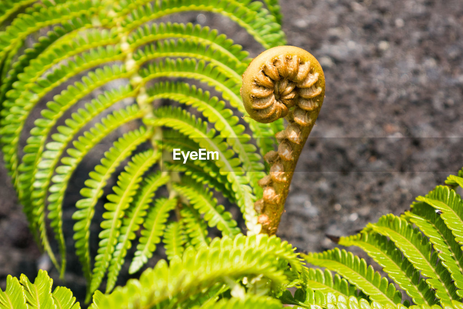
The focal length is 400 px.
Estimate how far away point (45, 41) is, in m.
0.280
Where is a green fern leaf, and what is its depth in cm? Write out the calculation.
Pixel: (119, 211)
Endpoints: (88, 295), (142, 152)
Span in the image = √((142 − 88)² + (295 − 152)²) = 153 px
Real span ≈ 10.0 cm
Distance from the camera = focal length × real span / span in the image = 400 × 10.0 / 153 = 26.1 cm
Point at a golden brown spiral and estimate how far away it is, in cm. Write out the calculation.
Pixel: (277, 100)
Endpoints: (271, 234), (289, 46)
Span in the image = √((289 − 271)² + (234 − 46)²) = 189 px
Real span ≈ 9.0 cm
Distance from the camera = focal length × real span / span in the image = 400 × 9.0 / 189 = 19.0 cm
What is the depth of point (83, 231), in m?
0.257
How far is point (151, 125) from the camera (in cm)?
29.3
